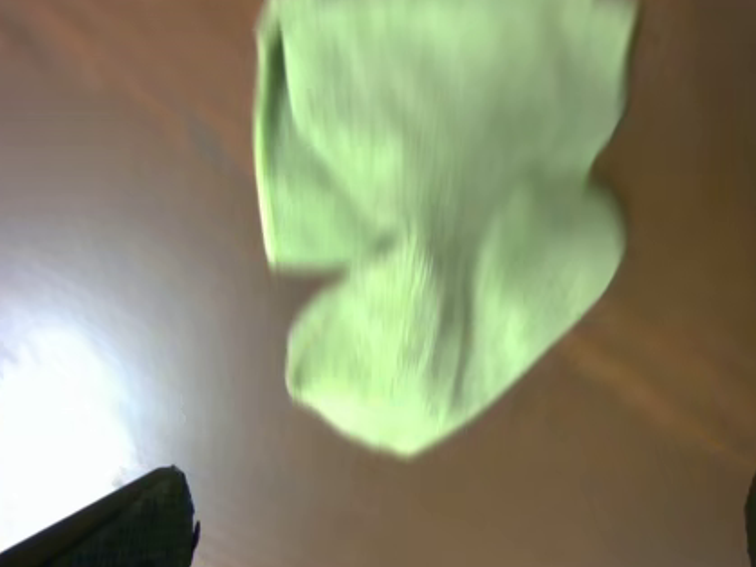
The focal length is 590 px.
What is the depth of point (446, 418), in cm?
29.2
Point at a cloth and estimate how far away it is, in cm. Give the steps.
Position in the image: (439, 78)
Edge pixels: (262, 213), (617, 213)
Size in the image = 617 − 262 = 355 px
Physical size ≈ 17.3 cm
Distance from the camera = focal length × physical size / size in the image = 590 × 17.3 / 355 = 28.8 cm
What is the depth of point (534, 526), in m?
0.309
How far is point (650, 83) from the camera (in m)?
0.294
